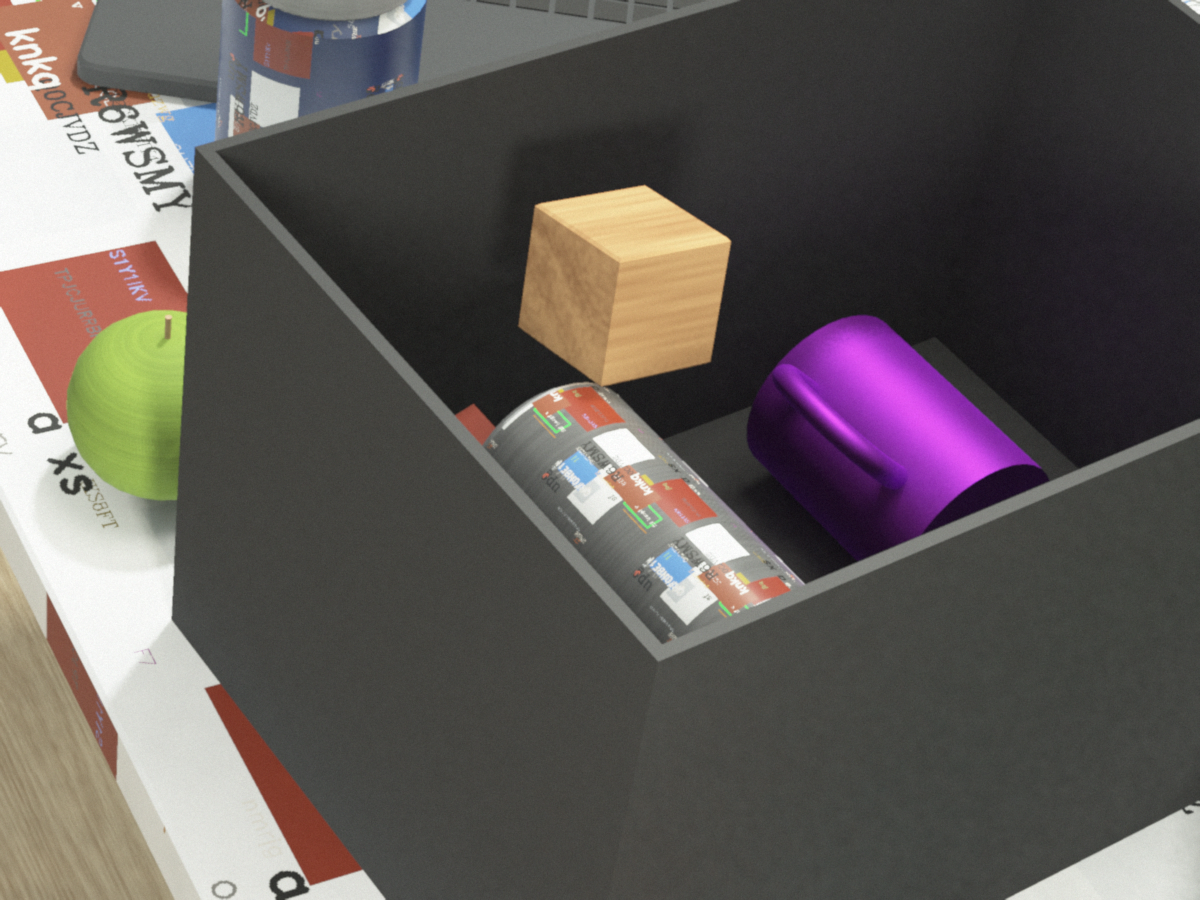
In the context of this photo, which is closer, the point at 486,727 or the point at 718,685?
the point at 718,685

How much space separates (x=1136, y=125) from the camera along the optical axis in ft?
3.715

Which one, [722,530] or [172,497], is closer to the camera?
[722,530]

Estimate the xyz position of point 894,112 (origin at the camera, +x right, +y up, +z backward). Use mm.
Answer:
(117, 134, -1156)

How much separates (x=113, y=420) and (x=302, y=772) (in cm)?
16.0

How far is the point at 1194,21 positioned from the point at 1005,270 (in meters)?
0.168

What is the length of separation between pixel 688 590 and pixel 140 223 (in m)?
0.451

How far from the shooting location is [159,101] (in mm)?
1336

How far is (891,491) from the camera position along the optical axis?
110.9cm

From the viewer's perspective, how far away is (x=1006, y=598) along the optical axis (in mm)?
903

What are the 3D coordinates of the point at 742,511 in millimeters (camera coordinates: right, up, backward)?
(57, -25, -1178)

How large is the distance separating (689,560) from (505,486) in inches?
3.42

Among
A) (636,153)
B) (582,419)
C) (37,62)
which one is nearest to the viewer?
(582,419)

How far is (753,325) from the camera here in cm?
119.1

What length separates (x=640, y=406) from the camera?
3.871 ft

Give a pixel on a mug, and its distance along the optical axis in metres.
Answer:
(879,439), 1.118 metres

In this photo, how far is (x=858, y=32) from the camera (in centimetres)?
111.1

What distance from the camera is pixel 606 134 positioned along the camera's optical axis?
3.480ft
